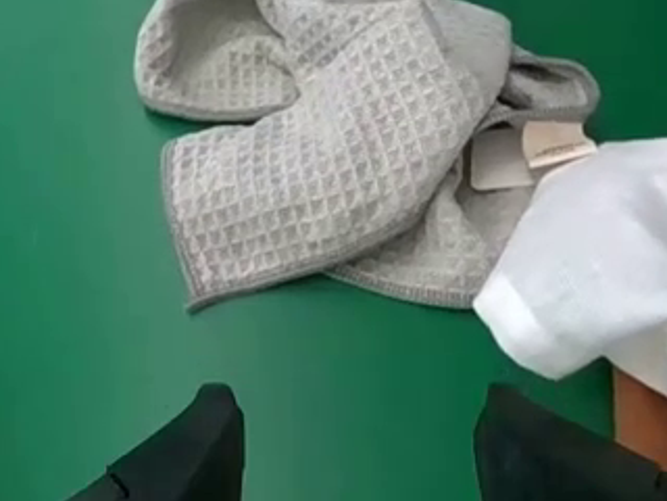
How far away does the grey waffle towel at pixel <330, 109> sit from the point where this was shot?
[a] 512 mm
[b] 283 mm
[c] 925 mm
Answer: b
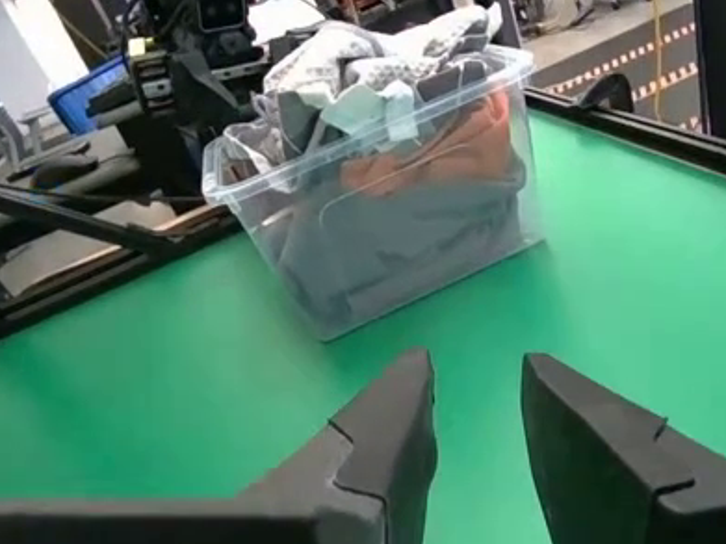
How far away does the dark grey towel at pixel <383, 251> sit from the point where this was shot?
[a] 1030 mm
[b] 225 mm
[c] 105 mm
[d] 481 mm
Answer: d
